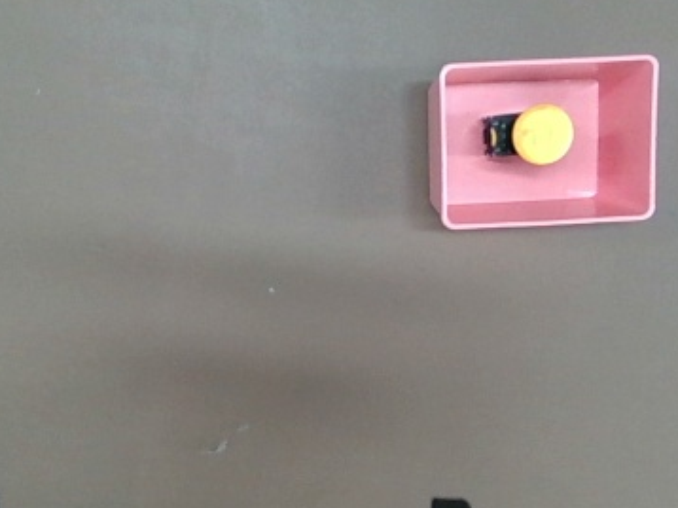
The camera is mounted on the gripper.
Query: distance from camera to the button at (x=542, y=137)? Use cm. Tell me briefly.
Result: The button at (x=542, y=137) lies at roughly 49 cm from the camera.
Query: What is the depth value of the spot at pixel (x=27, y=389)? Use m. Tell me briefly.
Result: The estimated depth of the spot at pixel (x=27, y=389) from the camera is 0.56 m.
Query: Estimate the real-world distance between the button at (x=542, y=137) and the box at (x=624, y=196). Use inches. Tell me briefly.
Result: Going straight from the button at (x=542, y=137) to the box at (x=624, y=196) covers 4 in.
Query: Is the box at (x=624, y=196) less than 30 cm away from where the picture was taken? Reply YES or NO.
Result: NO
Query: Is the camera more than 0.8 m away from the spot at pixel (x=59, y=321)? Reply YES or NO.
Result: NO
